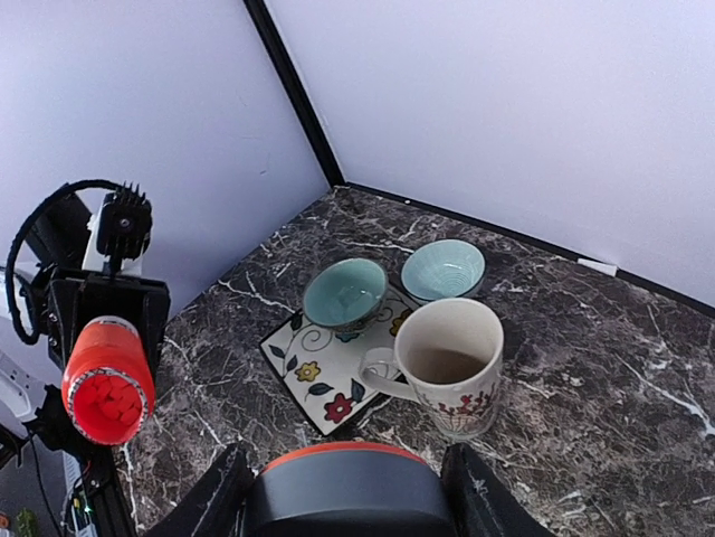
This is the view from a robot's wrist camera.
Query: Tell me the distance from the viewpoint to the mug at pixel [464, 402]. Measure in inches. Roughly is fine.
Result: about 12 in
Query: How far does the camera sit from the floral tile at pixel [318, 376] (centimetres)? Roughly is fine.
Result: about 49 cm
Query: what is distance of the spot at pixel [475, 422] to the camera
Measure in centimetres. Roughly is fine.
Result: about 33 cm
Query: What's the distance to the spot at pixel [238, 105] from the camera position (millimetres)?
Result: about 726 mm
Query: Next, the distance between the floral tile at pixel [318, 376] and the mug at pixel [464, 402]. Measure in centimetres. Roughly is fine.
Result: about 24 cm
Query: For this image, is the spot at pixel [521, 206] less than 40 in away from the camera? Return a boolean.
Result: true
